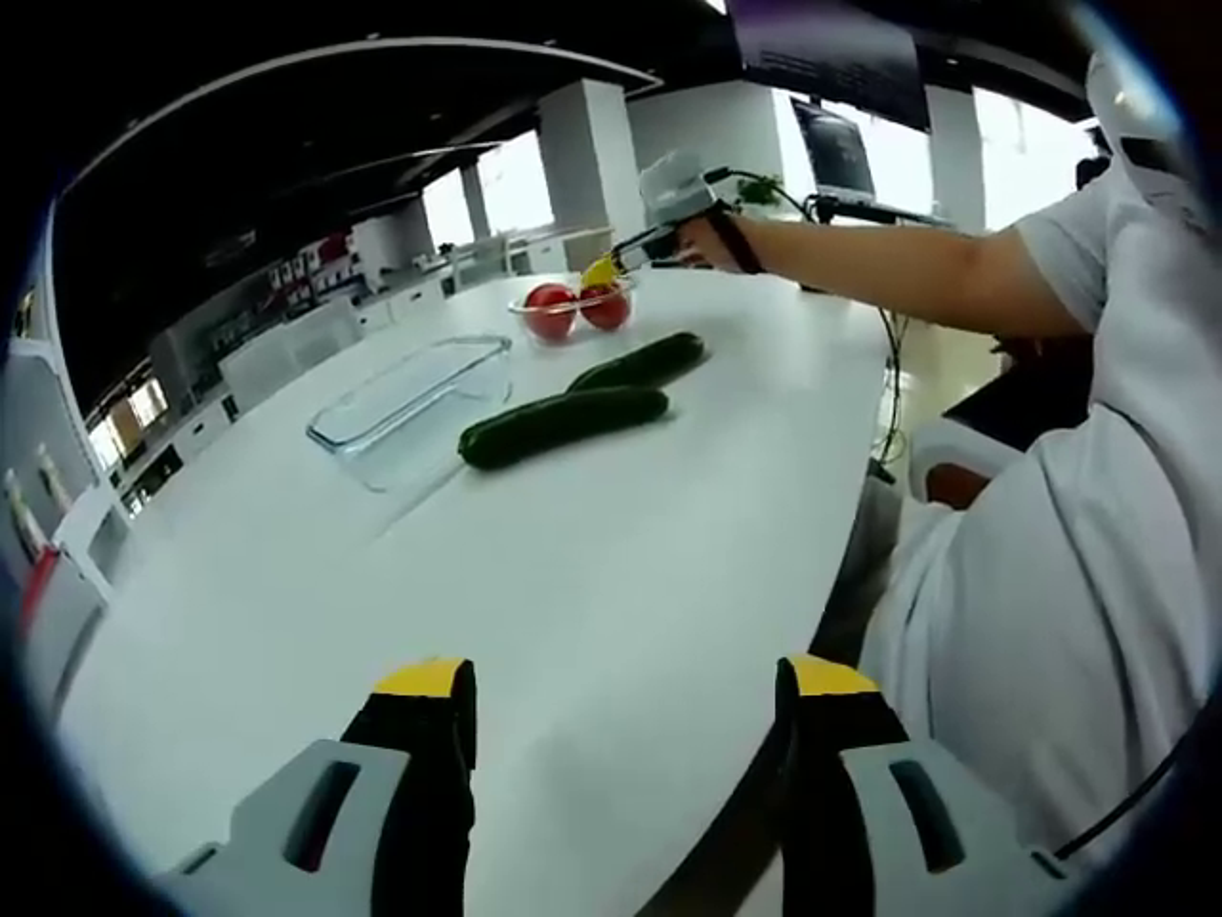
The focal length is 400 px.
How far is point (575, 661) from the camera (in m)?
0.16
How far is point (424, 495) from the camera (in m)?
0.27
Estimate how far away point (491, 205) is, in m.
5.08
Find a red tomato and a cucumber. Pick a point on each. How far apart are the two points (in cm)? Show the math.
Red tomato: pixel (554, 325), depth ≈ 46.9 cm
Cucumber: pixel (566, 419), depth ≈ 28.9 cm
Difference in the image plane ≈ 14.4 cm
Depth difference = 46.9 − 28.9 = 18.0 cm
Straight-line distance = √(difference in the image plane² + depth difference²) = √(14.4² + 18.0²) = 23.1 cm
